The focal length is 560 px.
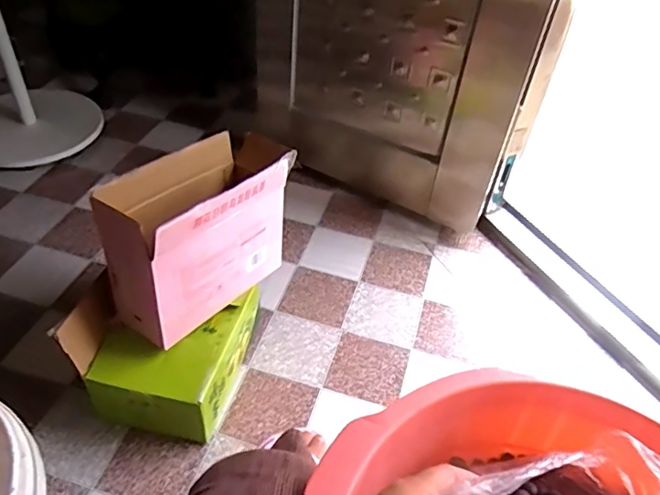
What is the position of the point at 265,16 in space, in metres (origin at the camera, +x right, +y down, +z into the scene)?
(-0.142, -0.508, 1.225)

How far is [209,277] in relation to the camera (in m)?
0.861

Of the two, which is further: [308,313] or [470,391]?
[308,313]

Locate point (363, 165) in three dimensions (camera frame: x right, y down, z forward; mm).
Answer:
(85, -208, 1415)

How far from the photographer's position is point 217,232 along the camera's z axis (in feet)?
2.703

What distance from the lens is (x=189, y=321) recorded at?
0.870 meters

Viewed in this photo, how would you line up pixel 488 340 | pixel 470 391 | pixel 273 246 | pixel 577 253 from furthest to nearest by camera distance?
pixel 577 253, pixel 488 340, pixel 273 246, pixel 470 391

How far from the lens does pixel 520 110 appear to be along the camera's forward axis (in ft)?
3.669

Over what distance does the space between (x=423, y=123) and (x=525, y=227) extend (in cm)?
37.2

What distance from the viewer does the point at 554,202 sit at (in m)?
1.258

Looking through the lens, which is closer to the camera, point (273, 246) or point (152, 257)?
point (152, 257)

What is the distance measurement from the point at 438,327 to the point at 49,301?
2.494 feet

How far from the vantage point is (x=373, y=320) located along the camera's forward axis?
110.7cm

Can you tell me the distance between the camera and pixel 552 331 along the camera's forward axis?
1.125m

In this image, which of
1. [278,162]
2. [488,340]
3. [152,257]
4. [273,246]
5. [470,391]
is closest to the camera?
[470,391]

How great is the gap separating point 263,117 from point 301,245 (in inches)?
14.35

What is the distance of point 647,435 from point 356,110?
3.031 feet

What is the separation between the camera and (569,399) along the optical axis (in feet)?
1.592

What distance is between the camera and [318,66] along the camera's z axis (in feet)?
4.035

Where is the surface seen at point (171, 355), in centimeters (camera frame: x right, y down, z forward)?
(-24.1, 16.5, 84.6)

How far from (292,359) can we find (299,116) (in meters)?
0.609

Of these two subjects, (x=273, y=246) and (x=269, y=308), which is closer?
(x=273, y=246)

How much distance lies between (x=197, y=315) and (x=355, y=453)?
20.53 inches
